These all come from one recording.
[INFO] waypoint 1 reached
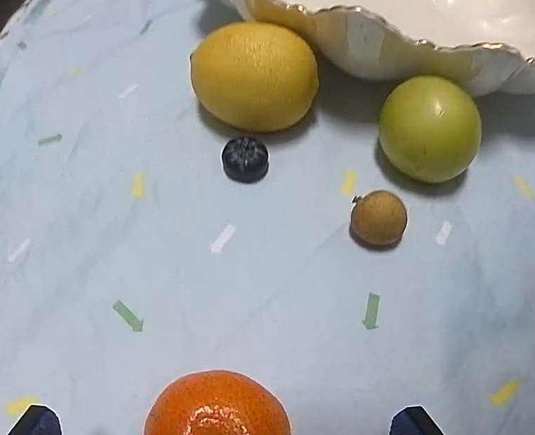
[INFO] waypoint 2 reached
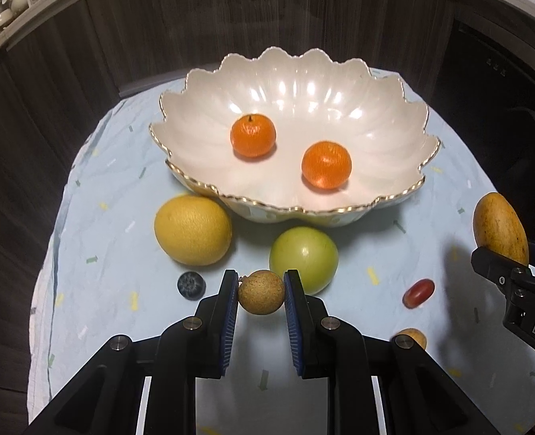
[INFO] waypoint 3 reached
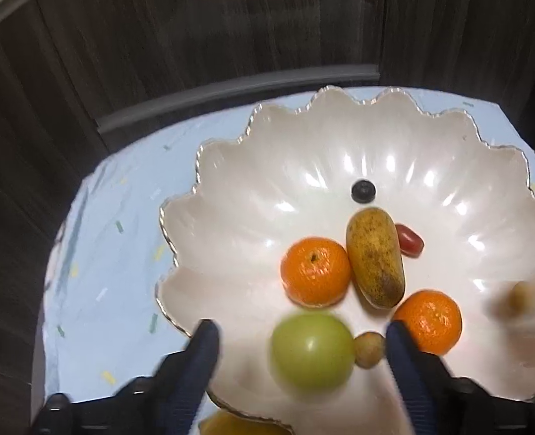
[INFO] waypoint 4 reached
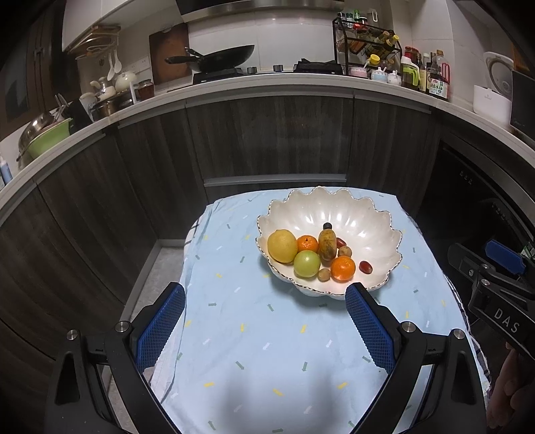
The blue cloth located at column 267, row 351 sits 27.0 centimetres from the camera.
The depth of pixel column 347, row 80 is 48.8 centimetres.
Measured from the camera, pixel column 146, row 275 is 94.2 centimetres away.
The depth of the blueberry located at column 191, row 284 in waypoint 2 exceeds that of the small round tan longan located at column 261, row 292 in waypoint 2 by 6.9 centimetres.
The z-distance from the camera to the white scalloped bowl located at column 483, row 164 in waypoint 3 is 21.4 centimetres.
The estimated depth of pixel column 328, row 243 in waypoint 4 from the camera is 35.4 centimetres.
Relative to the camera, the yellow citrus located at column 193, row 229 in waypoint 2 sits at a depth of 15.8 centimetres.
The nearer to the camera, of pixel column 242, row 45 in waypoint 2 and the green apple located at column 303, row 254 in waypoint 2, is the green apple located at column 303, row 254 in waypoint 2.
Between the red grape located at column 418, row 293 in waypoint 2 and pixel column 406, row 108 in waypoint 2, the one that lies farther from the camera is pixel column 406, row 108 in waypoint 2.
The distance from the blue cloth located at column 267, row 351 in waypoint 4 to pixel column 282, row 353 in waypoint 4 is 2.2 centimetres.
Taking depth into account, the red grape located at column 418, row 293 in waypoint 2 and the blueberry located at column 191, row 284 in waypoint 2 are 17.4 centimetres apart.
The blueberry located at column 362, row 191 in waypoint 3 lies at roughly 25.2 centimetres from the camera.
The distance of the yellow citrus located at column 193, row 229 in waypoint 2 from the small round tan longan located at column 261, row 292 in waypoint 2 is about 7.6 centimetres.
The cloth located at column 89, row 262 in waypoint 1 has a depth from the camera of 17.1 centimetres.
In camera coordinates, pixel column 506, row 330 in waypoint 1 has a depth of 15.3 centimetres.
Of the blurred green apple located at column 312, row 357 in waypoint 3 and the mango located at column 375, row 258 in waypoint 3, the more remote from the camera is the mango.
